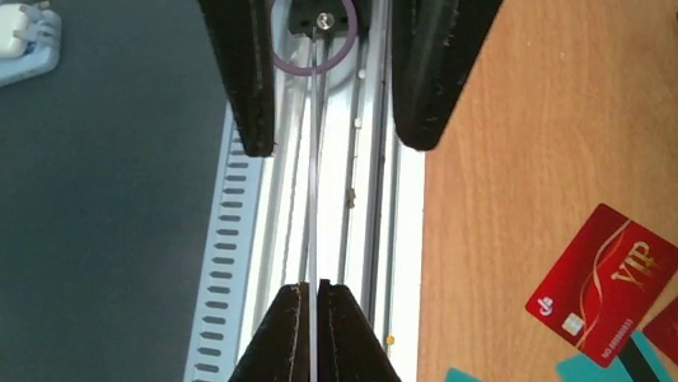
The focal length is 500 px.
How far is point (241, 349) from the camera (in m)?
0.360
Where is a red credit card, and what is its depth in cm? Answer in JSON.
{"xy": [615, 268], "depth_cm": 30.4}
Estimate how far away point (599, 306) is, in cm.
30.0
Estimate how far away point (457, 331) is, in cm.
32.1
